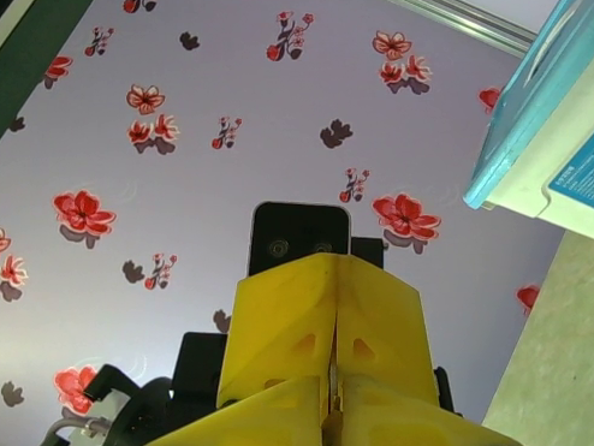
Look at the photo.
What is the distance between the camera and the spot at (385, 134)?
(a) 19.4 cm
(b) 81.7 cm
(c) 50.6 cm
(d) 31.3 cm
(b)
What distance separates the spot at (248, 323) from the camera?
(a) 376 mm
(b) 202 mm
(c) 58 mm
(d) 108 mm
(d)
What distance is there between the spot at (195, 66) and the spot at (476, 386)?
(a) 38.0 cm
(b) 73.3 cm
(b)
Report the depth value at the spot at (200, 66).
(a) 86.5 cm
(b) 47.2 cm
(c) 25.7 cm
(a)
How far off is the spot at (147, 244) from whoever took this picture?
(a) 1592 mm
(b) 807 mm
(b)
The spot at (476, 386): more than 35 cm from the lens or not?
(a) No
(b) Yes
(b)
